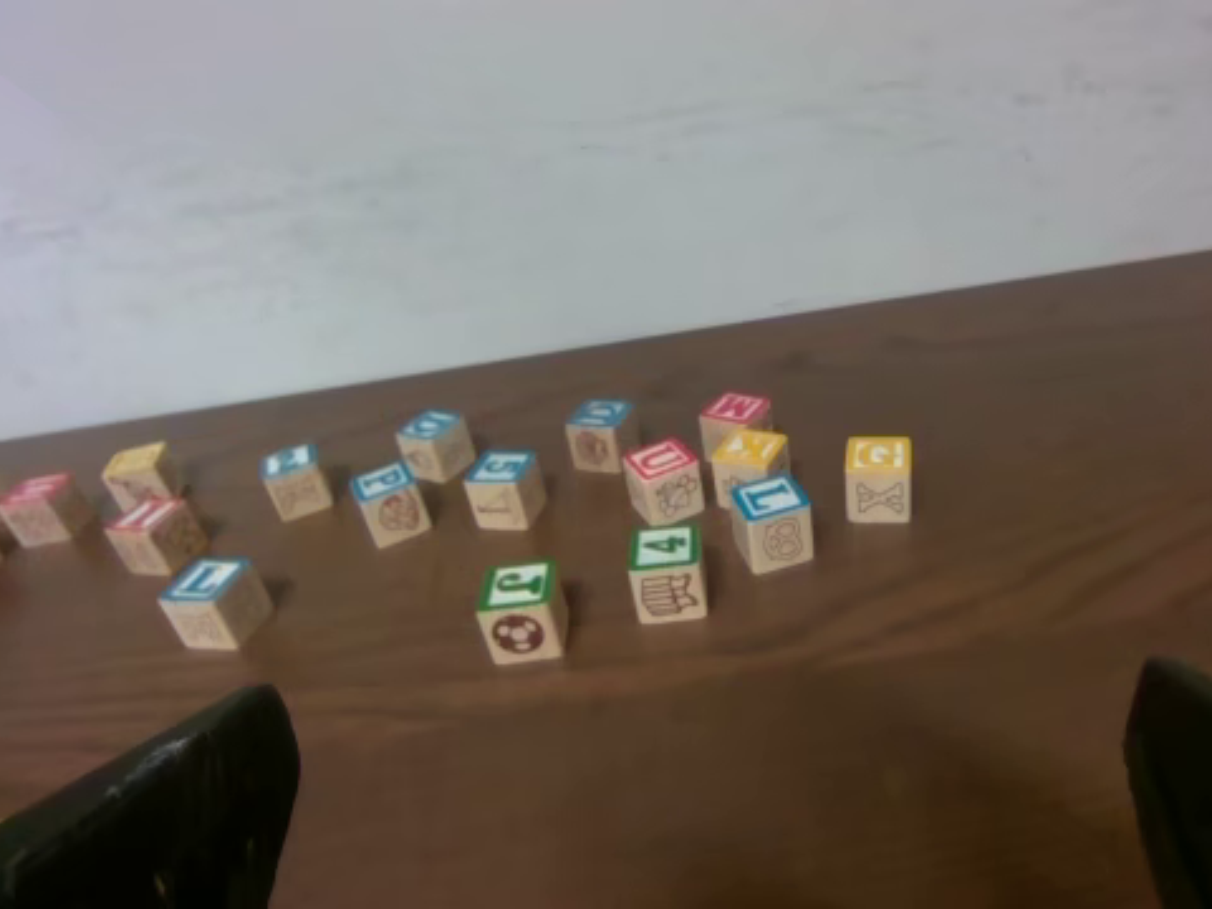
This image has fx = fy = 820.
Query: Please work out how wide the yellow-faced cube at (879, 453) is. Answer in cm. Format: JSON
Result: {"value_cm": 2.9}
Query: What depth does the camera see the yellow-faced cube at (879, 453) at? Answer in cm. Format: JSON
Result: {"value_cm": 39.2}
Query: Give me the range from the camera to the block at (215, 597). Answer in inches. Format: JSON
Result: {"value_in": 14.3}
